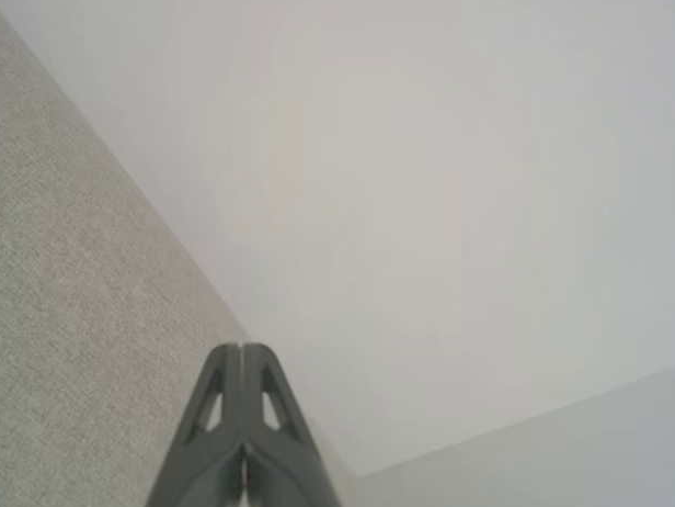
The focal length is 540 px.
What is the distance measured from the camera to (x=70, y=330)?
0.786 ft

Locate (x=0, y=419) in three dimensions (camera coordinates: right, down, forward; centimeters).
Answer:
(-12.6, 6.3, 18.3)

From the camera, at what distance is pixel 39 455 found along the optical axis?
0.628ft

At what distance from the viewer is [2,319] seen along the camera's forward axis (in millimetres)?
205

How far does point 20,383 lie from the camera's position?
0.652 ft

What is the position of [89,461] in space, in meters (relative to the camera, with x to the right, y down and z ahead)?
(-0.105, 0.089, 0.212)

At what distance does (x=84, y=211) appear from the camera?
12.03 inches

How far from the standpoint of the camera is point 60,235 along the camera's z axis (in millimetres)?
270

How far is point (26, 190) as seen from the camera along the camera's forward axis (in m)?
0.26

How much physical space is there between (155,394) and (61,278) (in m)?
0.08

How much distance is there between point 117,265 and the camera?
1.015 feet

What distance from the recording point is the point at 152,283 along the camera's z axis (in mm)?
338

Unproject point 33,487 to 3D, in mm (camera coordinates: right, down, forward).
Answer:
(-113, 88, 183)
